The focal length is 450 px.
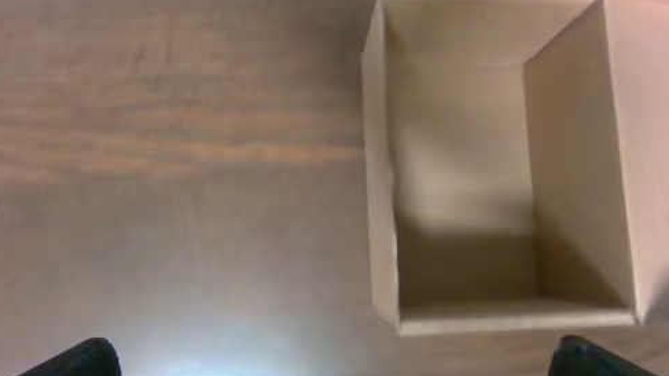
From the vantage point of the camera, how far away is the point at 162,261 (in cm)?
33.0

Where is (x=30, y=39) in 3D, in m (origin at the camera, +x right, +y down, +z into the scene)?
(-0.238, -0.117, 0.350)

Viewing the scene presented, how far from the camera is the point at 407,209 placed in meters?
0.343

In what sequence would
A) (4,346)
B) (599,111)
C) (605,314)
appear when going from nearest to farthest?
(605,314) < (599,111) < (4,346)

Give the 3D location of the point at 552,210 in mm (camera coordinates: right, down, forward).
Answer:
(157, 16, 320)

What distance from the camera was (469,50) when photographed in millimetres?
342

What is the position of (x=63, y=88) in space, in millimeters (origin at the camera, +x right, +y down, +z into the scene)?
(-210, -77, 346)

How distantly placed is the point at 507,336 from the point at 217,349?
8.57 inches

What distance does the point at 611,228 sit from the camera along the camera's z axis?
0.255m

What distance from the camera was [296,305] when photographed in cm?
33.0

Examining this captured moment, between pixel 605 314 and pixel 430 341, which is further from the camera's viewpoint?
pixel 430 341

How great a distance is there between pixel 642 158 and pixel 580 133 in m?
0.045

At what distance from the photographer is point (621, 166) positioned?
247 mm

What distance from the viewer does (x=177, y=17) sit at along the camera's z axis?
35.8 centimetres

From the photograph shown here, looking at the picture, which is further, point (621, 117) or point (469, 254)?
point (469, 254)

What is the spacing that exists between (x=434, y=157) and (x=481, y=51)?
0.284 feet

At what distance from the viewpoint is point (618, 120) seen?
25.1cm

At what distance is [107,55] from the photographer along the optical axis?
35.1cm

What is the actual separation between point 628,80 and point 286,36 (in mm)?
237

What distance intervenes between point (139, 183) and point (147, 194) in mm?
11

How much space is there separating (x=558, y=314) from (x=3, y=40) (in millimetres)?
437

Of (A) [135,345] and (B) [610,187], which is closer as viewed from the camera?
(B) [610,187]

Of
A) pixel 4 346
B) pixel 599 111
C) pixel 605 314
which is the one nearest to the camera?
pixel 605 314
